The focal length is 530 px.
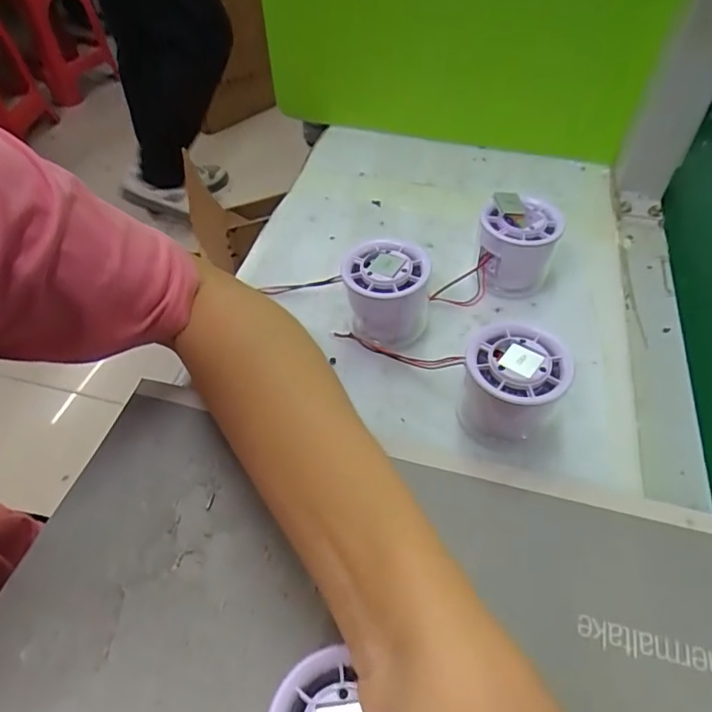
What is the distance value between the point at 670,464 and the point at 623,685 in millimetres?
136

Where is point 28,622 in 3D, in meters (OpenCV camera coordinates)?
(-0.161, 0.131, 0.262)

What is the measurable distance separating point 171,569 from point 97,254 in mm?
163

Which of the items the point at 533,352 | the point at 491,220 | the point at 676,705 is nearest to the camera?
the point at 676,705

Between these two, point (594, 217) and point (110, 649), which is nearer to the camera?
point (110, 649)

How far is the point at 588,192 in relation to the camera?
1.650ft

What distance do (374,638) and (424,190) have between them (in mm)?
434

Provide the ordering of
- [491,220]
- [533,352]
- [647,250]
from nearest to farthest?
[533,352] < [491,220] < [647,250]

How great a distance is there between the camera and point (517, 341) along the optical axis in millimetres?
306

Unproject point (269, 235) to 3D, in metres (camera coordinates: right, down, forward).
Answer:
(-0.078, -0.108, 0.480)

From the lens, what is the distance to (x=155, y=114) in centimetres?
155.3

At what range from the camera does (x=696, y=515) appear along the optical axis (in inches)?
11.15

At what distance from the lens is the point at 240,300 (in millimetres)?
307

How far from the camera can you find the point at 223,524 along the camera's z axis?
0.291 meters

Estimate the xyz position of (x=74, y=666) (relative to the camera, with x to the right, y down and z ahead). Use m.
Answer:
(-0.130, 0.143, 0.246)

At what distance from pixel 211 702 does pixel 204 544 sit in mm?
72

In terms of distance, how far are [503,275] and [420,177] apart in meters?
0.175

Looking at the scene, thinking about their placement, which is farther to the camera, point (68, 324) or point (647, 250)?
point (647, 250)

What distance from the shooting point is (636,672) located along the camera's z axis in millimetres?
241

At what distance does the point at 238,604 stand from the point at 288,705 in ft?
0.244

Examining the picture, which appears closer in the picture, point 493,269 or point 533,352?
point 533,352

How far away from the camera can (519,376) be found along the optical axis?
289mm

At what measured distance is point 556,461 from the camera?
12.38 inches
